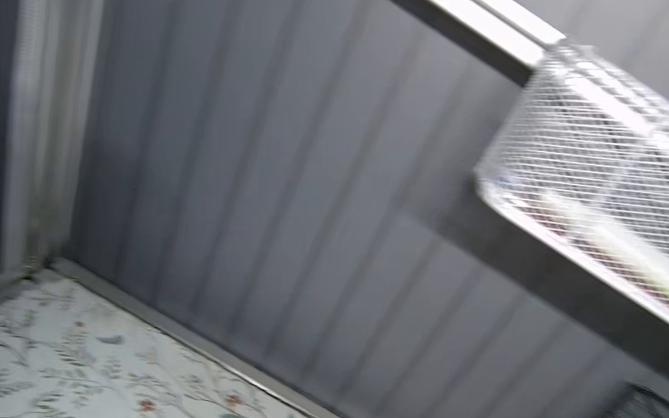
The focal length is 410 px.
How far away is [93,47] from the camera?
0.486m

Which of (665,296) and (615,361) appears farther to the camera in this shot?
(615,361)

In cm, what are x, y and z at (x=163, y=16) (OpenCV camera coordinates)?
(-16.9, -17.7, 45.8)

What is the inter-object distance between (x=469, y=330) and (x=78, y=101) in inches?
19.98

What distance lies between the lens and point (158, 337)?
1.692ft

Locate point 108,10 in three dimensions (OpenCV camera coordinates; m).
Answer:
(-0.229, -0.187, 0.473)

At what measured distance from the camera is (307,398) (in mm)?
524

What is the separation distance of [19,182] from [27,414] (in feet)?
0.831

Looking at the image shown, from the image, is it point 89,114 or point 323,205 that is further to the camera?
point 89,114

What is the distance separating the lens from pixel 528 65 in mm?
361

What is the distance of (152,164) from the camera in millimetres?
510

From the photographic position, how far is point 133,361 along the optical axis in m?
0.473

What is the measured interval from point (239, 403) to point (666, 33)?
547 mm

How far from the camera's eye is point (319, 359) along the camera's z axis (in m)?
0.524

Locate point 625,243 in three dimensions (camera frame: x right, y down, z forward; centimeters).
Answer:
(22.7, 2.5, 29.8)

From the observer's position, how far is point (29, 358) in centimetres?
42.9

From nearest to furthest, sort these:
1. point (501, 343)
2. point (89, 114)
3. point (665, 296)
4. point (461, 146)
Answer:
point (665, 296) → point (461, 146) → point (501, 343) → point (89, 114)

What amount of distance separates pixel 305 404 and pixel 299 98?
1.158 ft

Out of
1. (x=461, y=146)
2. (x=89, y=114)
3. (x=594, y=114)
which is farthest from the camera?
(x=89, y=114)

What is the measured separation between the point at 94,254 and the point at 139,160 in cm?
15.6

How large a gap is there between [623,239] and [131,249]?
0.550 meters

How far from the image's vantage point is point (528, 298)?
0.430 m

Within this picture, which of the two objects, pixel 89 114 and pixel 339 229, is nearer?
pixel 339 229
